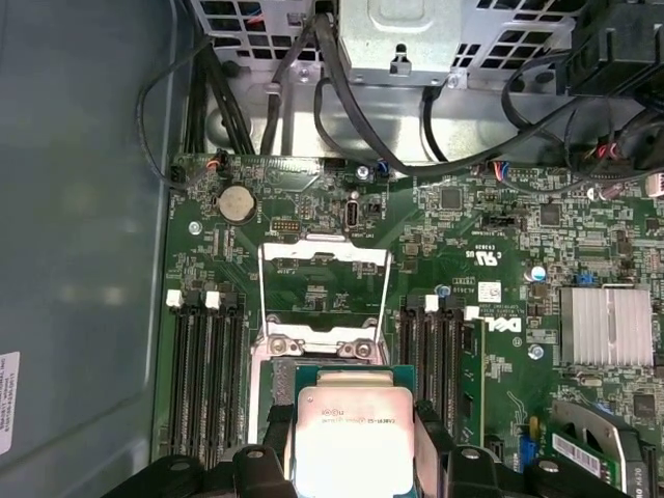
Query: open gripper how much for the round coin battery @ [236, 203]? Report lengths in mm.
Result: About 22 mm.
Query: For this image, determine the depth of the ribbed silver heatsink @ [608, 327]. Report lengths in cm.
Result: The ribbed silver heatsink @ [608, 327] sits about 22.1 cm away.
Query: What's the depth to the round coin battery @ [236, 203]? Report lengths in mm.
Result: 231 mm, roughly.
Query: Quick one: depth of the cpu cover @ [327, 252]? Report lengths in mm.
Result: It's about 234 mm away.
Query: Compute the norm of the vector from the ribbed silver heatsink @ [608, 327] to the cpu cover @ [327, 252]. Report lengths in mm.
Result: Looks like 158 mm.
